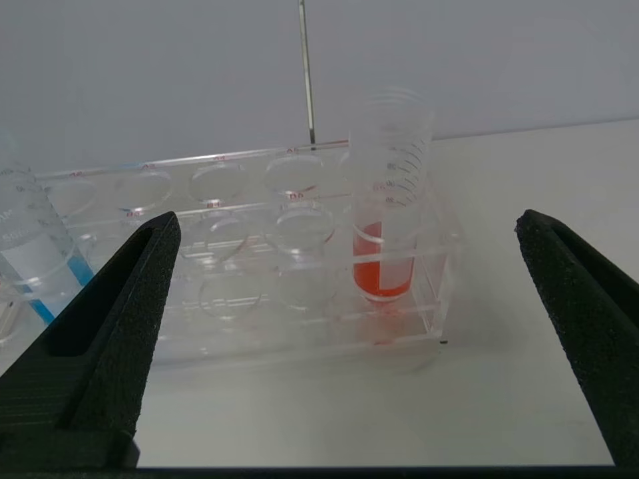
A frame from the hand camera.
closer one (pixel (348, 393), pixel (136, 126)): Pixel (348, 393)
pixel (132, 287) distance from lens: 9 cm
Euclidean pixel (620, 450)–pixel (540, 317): 17 cm
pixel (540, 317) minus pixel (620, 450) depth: 16 cm
